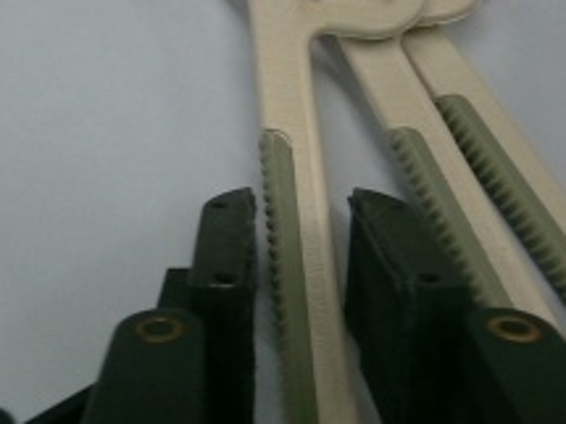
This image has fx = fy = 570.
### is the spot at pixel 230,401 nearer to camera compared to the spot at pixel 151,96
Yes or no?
yes

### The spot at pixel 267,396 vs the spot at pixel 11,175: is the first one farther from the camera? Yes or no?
no

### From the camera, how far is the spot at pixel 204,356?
6.3 cm

